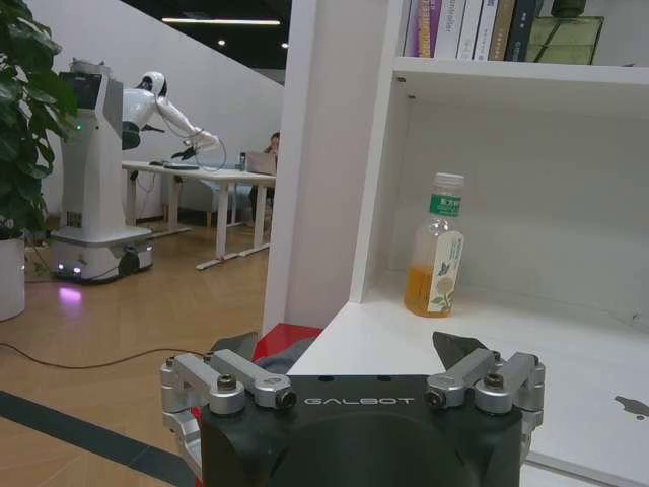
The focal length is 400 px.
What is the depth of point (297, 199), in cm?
85.6
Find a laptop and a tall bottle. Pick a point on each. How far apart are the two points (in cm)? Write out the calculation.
Laptop: at (260, 162), depth ≈ 441.1 cm
Tall bottle: at (433, 269), depth ≈ 55.3 cm
Gap across the image ≈ 131.6 cm
Depth gap = 441.1 − 55.3 = 385.8 cm
Distance = √(gap across the image² + depth gap²) = √(131.6² + 385.8²) = 407.6 cm
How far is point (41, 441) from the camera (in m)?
1.242
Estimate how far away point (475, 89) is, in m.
0.576
